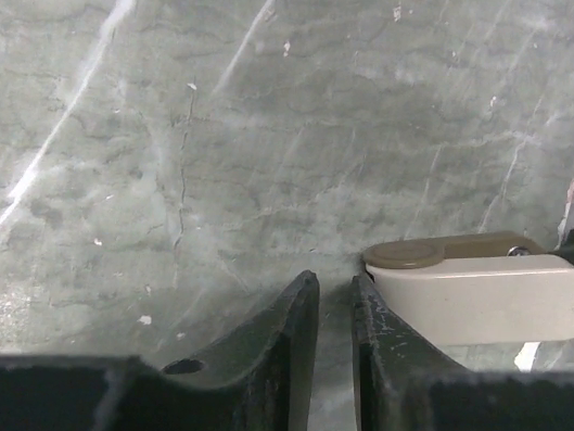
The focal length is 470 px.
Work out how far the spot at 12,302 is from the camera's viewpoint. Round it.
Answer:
About 13 cm.
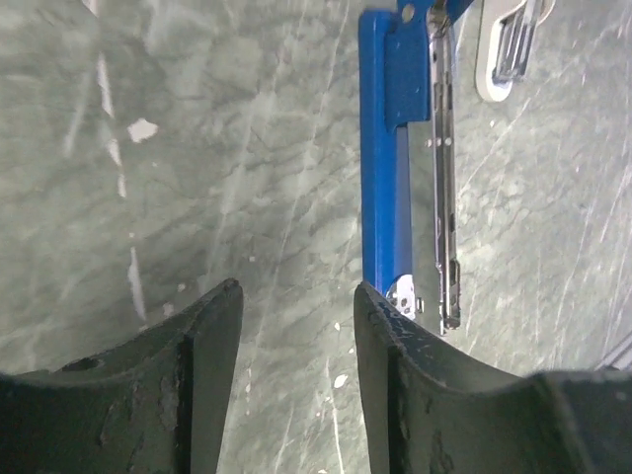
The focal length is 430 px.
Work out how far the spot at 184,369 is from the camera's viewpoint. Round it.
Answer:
About 8 cm.
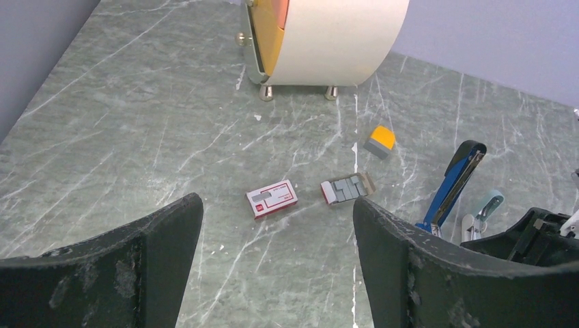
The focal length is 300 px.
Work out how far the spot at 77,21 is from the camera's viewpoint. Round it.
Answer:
About 51 cm.
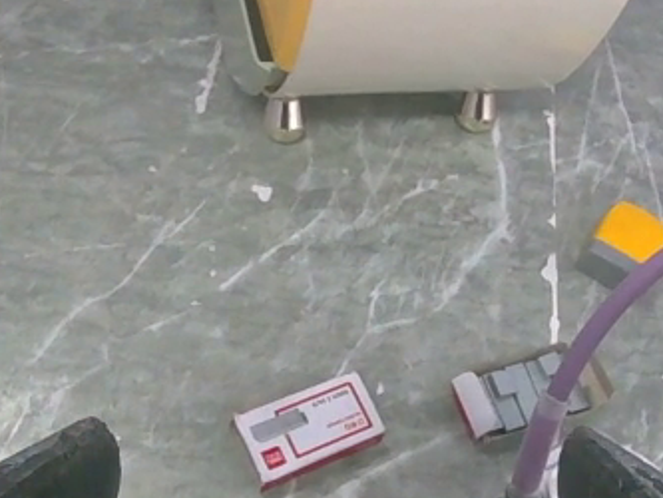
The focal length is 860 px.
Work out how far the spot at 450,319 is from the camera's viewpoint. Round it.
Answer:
About 49 cm.
